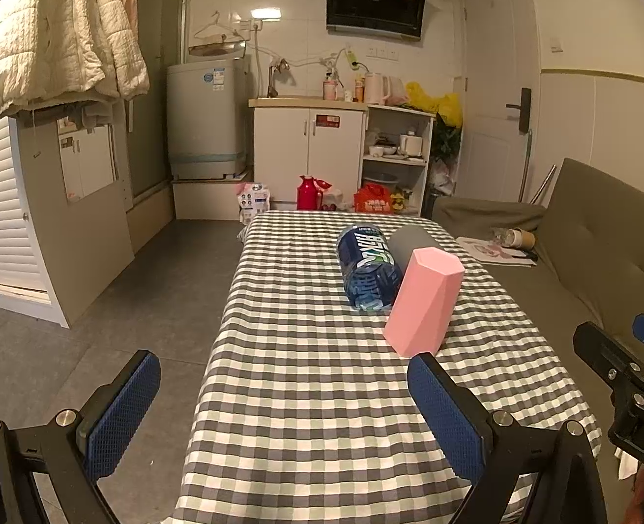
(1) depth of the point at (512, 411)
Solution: roughly 216 millimetres
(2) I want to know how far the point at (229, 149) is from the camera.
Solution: roughly 1744 millimetres
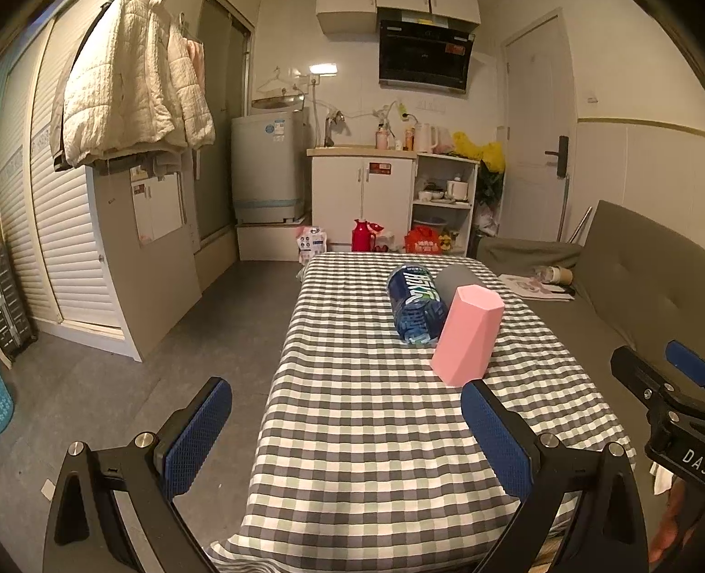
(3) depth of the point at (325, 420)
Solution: roughly 232 millimetres
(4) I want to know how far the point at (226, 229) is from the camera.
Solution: roughly 1820 millimetres
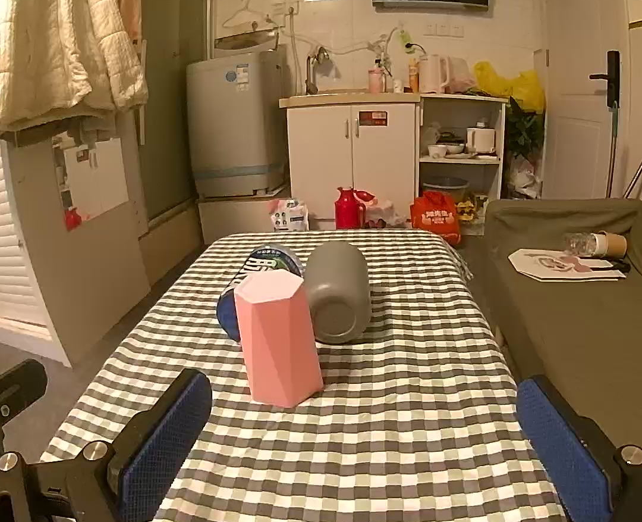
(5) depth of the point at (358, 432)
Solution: roughly 245 millimetres
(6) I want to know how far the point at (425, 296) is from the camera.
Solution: roughly 415 millimetres
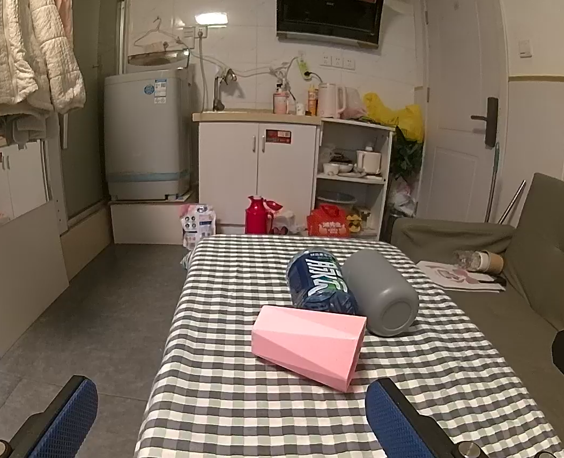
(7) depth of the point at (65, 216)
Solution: roughly 1414 millimetres
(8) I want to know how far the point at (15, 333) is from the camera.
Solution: roughly 913 millimetres
